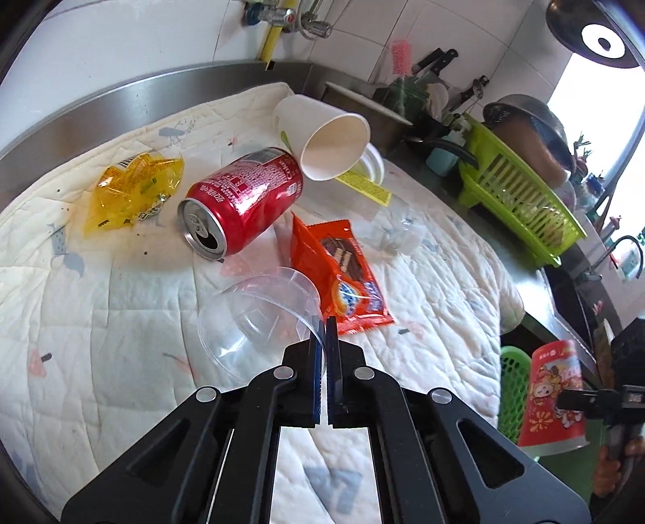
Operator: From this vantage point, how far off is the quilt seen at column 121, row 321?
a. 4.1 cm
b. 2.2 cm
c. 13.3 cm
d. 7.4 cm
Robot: c. 13.3 cm
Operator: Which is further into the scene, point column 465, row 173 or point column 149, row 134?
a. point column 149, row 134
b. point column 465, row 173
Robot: b. point column 465, row 173
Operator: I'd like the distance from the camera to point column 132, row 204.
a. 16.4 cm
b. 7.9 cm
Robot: a. 16.4 cm
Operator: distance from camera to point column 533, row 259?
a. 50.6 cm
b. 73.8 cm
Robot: a. 50.6 cm
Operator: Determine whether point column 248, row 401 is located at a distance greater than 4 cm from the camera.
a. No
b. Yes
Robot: b. Yes
